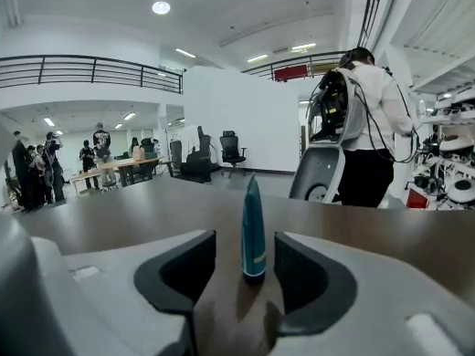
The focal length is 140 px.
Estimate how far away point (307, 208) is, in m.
0.251
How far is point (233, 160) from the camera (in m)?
3.348
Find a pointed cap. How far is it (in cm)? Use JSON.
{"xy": [253, 229], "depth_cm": 9.8}
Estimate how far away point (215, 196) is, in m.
0.339
